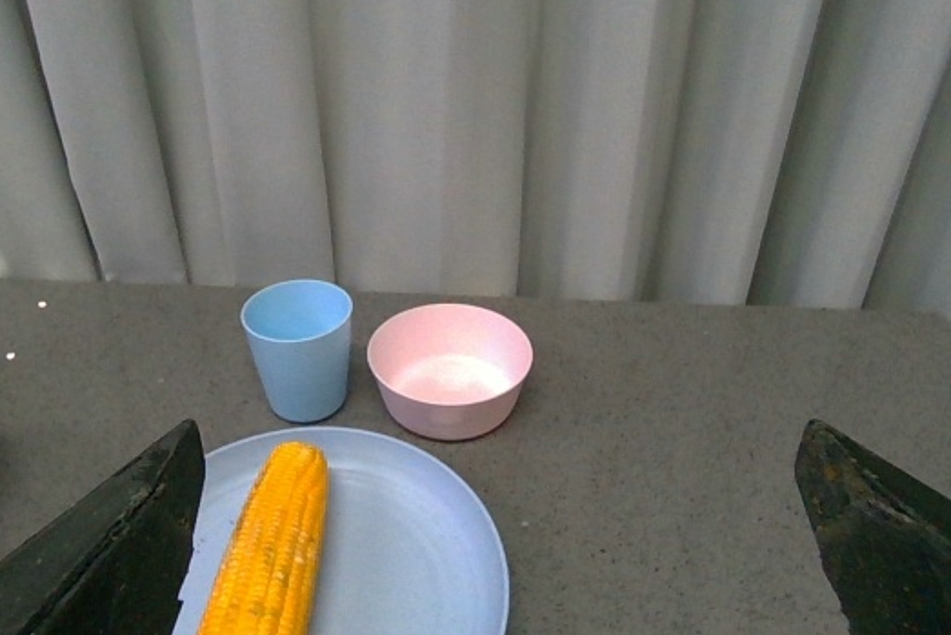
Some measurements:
- If this image were split down the middle into two tiles, which tile would lack the corn, left or right?
- right
- Moving the corn away from the photo's centre by pulling: which side is the puller on, right or left?
- left
